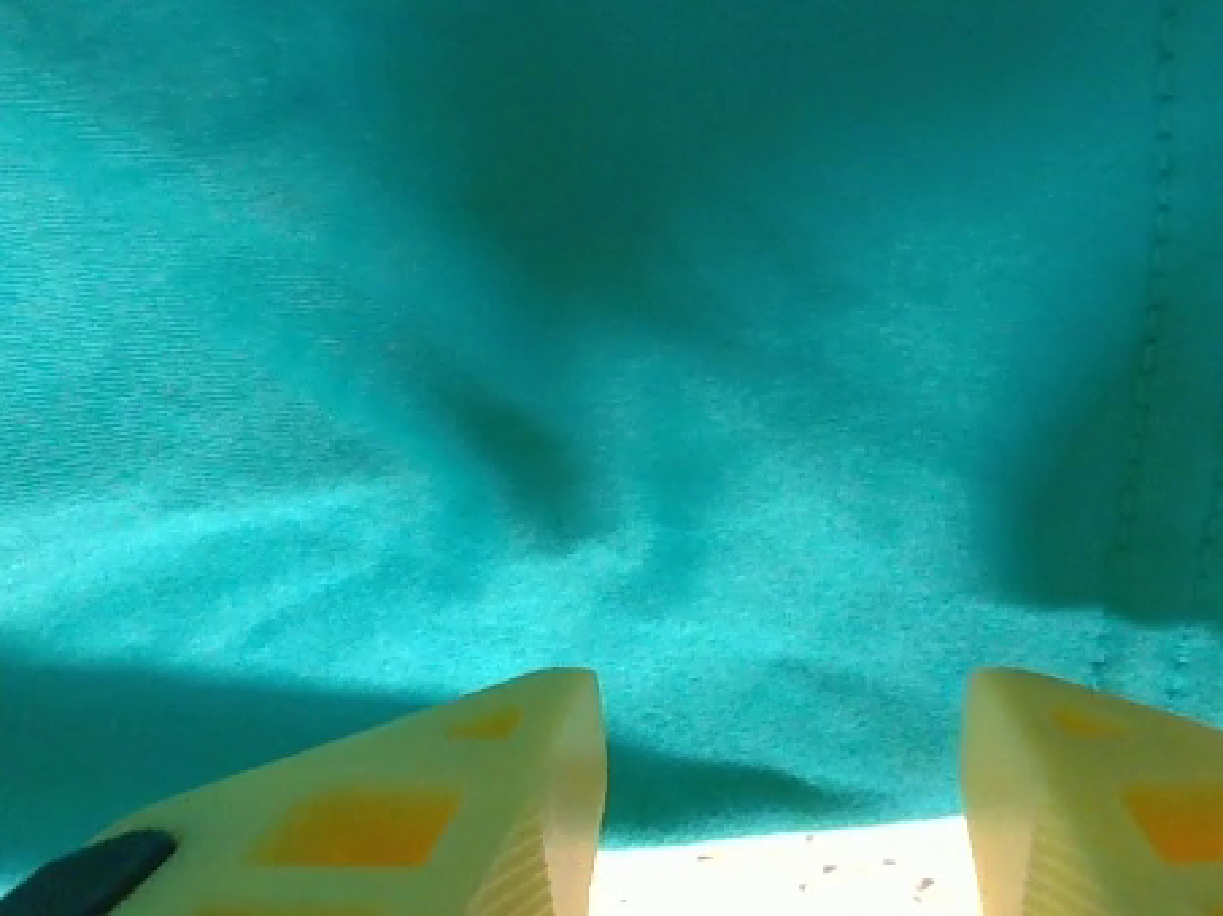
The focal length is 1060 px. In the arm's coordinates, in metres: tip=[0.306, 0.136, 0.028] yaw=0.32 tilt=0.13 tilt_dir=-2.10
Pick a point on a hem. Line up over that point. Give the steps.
Hem: pixel (792, 709)
Going straight down, the gripper lands at: (793, 597)
Gap right in the image ≈ 0.000 m
Gap up in the image ≈ -0.019 m
Image right, in the arm's axes = (cos(yaw), sin(yaw)) = (cos(0.32), sin(0.32)) = (0.949, 0.315)
Image up, in the arm's axes = (-sin(yaw), cos(yaw)) = (-0.315, 0.949)
Move = gap right · image right + gap up · image up = 0.000 · (0.949, 0.315) + (-0.019) · (-0.315, 0.949) = (0.006, -0.018) m
Goal = tip + move = (0.306, 0.136) + (0.006, -0.018) = (0.312, 0.118) m
Distance to move = √(0.006² + (-0.018)²) = 0.019 m
Lined up already (within 0.02 m)? 0.019 < 0.02, so yes
